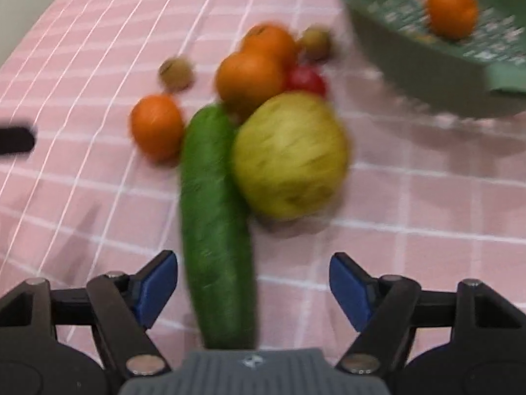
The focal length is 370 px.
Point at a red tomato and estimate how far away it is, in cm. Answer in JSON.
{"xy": [304, 77], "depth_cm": 23.6}
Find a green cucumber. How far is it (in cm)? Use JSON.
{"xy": [214, 212], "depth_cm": 18.8}
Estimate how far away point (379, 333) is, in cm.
6.8
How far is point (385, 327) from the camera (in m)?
0.070
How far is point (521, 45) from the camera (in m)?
0.235
